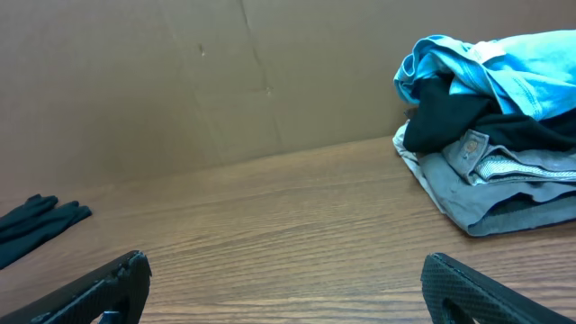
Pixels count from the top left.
Operator: closer to the fingers: the light blue T-shirt at (517, 68) or the grey garment at (502, 207)
Robot: the grey garment
